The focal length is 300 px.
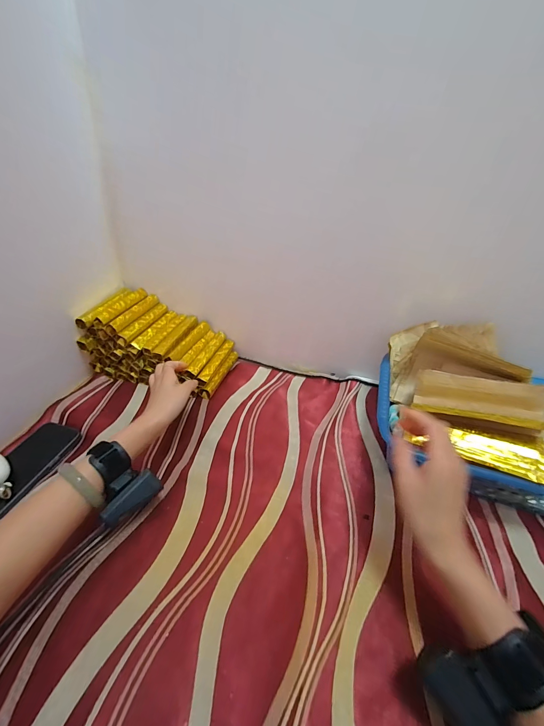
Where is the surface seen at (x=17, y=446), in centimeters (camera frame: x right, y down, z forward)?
(-38.3, 12.5, 45.9)

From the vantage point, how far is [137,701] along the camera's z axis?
0.262 metres

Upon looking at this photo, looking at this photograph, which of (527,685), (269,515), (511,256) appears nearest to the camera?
(527,685)

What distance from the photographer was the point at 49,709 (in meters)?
0.256

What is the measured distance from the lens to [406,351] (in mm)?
542

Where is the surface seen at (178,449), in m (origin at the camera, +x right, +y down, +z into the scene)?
(-0.145, 0.135, 0.473)

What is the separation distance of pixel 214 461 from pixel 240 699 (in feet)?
0.813

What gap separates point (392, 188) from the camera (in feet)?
3.095

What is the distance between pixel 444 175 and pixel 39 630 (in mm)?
1218

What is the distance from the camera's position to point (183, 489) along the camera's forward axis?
41.9cm

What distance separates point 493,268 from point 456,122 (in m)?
0.402

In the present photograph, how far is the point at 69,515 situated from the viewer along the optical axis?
12.16 inches

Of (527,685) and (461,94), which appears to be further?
(461,94)

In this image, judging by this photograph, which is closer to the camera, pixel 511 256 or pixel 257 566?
pixel 257 566

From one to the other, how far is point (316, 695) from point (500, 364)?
1.449 feet

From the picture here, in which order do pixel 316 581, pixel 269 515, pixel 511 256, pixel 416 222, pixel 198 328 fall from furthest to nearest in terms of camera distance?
pixel 416 222 → pixel 511 256 → pixel 198 328 → pixel 269 515 → pixel 316 581

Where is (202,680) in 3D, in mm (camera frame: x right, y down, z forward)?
(-62, 284, 273)

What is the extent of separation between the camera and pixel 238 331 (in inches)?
27.92

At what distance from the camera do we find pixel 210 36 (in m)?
0.723

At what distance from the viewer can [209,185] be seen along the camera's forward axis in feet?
2.935

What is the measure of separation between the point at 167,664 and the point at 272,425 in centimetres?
30.7

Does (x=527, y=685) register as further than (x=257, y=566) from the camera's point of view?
No

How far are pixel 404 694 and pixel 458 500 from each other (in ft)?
0.573
